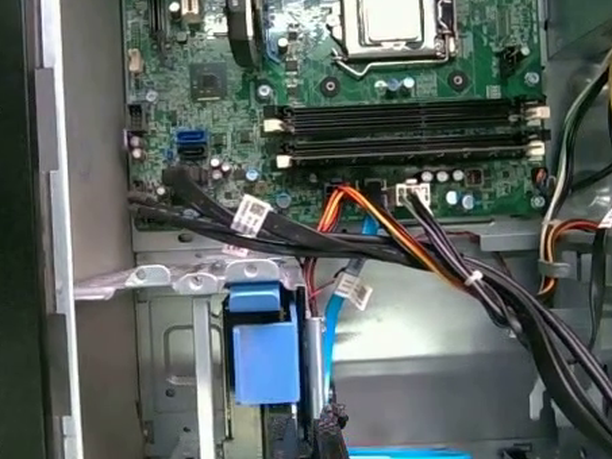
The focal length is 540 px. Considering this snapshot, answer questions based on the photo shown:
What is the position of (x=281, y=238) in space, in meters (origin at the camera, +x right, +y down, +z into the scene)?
(-0.012, 0.004, 0.249)

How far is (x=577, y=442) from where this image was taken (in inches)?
12.16

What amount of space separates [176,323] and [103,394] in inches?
3.31

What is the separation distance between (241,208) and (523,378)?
0.218 meters

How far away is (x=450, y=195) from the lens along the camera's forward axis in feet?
1.017

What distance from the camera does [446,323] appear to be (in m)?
0.338

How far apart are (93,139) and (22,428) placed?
0.452ft

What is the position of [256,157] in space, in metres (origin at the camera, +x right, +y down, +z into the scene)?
(-0.030, -0.042, 0.312)

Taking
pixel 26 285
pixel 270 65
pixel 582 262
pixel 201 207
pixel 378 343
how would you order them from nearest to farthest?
pixel 26 285 < pixel 201 207 < pixel 582 262 < pixel 270 65 < pixel 378 343

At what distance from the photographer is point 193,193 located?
256 millimetres

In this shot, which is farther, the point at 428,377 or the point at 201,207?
the point at 428,377

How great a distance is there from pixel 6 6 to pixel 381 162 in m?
0.205

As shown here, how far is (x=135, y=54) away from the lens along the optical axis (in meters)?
0.304

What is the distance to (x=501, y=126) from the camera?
314mm

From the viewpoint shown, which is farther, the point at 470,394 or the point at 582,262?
the point at 470,394

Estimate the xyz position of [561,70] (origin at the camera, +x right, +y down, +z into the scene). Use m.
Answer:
(0.155, -0.096, 0.332)

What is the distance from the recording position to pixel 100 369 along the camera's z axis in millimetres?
248

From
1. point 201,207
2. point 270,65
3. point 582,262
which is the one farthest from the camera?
point 270,65

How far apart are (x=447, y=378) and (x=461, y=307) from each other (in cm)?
4.5

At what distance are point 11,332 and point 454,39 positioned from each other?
27.7 centimetres

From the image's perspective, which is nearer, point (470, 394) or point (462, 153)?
point (462, 153)

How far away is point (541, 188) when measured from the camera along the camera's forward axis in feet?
1.026

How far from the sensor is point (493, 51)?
1.049 feet
